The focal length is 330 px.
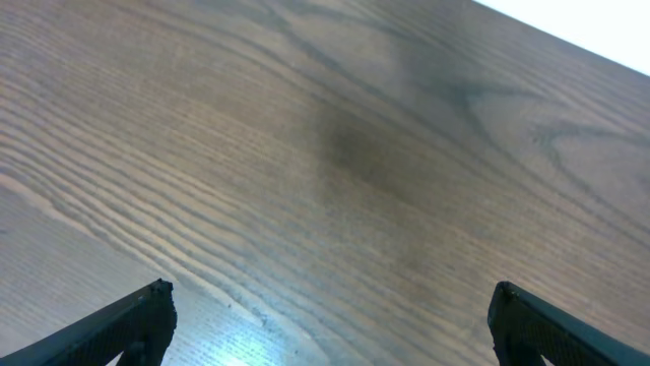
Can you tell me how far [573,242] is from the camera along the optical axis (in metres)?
0.283

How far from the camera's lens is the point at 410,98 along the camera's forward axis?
0.307m

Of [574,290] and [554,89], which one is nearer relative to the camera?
[574,290]

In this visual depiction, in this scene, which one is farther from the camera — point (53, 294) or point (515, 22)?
point (515, 22)

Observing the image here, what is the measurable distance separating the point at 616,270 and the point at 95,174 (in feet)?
1.503

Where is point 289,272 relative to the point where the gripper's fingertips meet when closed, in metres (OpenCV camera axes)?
(-0.030, 0.040, 0.179)

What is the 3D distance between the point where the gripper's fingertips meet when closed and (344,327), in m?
0.191

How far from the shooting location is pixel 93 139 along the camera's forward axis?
0.293 metres

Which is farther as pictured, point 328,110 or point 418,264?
point 328,110

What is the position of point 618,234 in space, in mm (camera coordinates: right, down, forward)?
(253, 44, 285)

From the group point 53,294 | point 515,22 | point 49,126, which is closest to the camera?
point 53,294

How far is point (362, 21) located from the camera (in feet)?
1.054

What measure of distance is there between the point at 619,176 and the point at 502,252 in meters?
0.132

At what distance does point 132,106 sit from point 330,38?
0.195m

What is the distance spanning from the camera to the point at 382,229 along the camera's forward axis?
0.283 meters

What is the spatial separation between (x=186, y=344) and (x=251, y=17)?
0.979 ft

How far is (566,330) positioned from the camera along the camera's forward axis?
0.211ft

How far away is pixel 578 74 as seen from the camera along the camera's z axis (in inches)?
12.35

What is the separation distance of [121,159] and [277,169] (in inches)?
5.49

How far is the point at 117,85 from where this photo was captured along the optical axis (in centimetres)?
30.4

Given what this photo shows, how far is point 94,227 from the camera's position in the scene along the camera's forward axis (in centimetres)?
27.8

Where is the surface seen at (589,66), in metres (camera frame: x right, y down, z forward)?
(0.253, -0.113, 0.316)

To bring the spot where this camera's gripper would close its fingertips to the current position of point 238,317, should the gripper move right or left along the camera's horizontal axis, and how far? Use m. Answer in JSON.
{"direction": "left", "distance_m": 0.072}

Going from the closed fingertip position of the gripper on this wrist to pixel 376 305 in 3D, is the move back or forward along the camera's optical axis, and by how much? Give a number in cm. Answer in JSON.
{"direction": "forward", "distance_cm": 17.5}

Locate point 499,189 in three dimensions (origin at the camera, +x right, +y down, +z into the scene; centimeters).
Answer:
(15.2, 0.5, 29.1)

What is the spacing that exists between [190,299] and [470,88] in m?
0.311

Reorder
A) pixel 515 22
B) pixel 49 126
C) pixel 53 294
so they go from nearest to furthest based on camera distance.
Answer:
pixel 53 294 < pixel 49 126 < pixel 515 22
